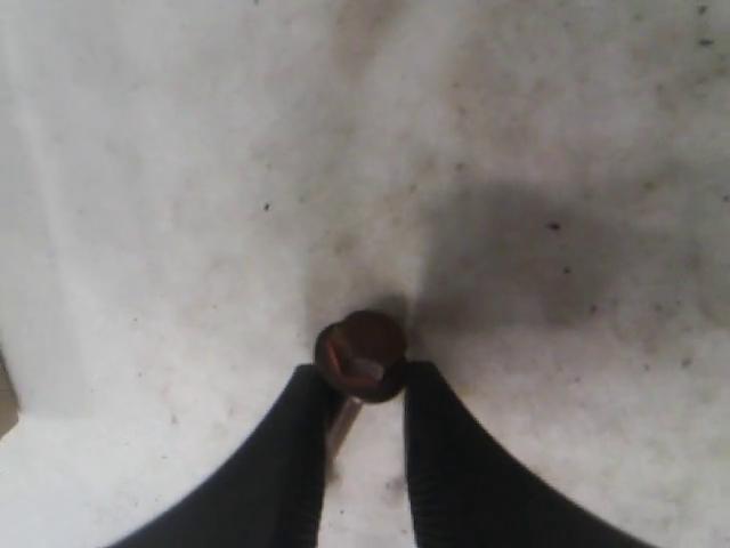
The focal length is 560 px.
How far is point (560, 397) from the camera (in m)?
0.122
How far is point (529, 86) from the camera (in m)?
0.093
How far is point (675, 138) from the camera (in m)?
0.091
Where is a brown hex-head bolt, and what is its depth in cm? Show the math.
Pixel: (358, 351)
Edges: (315, 354), (404, 358)
Apparent size = sqrt((404 - 315)^2 + (358 - 354)^2) = 89 px
Physical size: about 1.8 cm
Distance = focal length * physical size / apparent size = 560 * 1.8 / 89 = 11.3 cm
